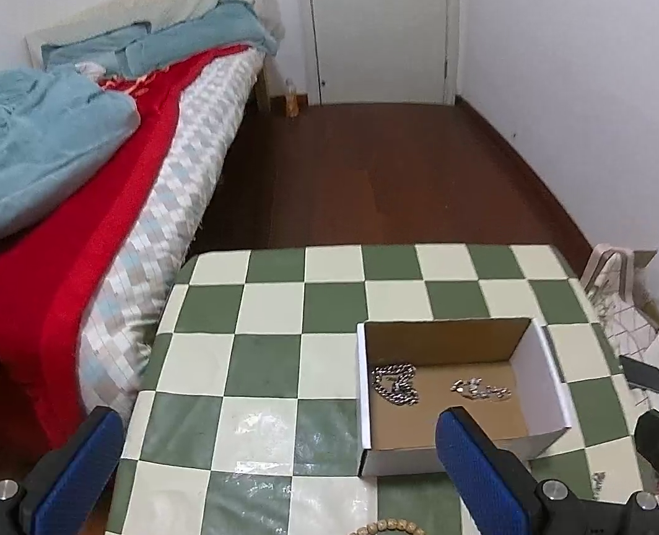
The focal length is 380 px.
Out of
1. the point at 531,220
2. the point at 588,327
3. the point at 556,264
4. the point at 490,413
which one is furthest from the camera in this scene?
the point at 531,220

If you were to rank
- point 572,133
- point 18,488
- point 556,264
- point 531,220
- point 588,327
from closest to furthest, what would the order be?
point 18,488 < point 588,327 < point 556,264 < point 572,133 < point 531,220

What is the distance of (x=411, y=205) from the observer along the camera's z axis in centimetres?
134.8

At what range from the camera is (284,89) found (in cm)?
208.7

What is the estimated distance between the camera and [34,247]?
448 millimetres

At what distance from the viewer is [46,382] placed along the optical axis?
0.343m

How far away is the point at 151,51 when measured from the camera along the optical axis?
146.7 centimetres

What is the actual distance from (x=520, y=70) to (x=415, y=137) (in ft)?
2.120

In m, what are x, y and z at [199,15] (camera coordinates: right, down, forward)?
(-0.631, -1.363, 1.610)

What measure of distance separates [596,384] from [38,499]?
0.477 m

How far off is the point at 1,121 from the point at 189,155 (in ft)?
1.716

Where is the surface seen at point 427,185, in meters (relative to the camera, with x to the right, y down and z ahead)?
(0.391, -0.326, 1.454)

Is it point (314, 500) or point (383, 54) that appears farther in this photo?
point (383, 54)

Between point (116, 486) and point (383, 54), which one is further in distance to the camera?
point (383, 54)

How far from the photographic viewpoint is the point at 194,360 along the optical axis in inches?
14.88

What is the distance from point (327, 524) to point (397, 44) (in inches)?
89.63

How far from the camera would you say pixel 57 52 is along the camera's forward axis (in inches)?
62.06

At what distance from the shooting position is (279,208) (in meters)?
1.342

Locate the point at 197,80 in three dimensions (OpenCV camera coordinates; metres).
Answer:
(-0.427, -0.651, 1.131)

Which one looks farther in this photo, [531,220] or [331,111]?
[331,111]

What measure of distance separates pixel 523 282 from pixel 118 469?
51.9 centimetres

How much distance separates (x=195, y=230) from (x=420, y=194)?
98.9cm

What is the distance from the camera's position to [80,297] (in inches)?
15.25
